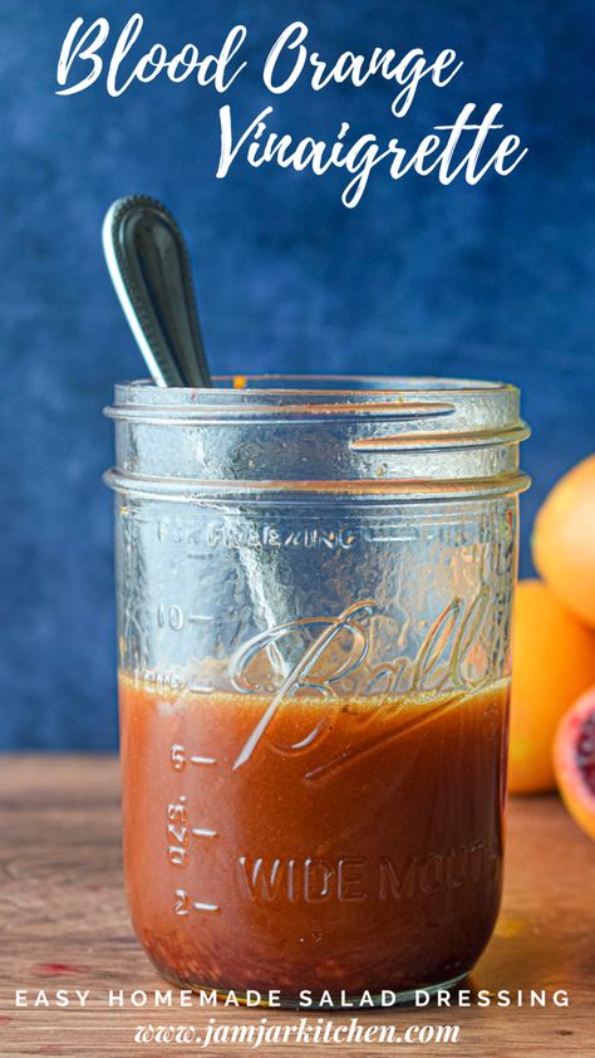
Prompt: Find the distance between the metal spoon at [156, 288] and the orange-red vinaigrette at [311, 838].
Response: approx. 0.120 m

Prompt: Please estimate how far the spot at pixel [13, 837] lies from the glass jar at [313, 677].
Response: approx. 0.149 m

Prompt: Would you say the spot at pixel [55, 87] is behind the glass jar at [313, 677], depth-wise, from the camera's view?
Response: yes

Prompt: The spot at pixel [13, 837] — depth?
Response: approx. 0.528 m

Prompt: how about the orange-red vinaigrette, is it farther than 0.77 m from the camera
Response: no

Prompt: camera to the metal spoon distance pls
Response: approx. 0.443 m

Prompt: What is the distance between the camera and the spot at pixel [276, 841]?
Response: approx. 0.411 m

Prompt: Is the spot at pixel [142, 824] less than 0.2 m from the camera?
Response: no

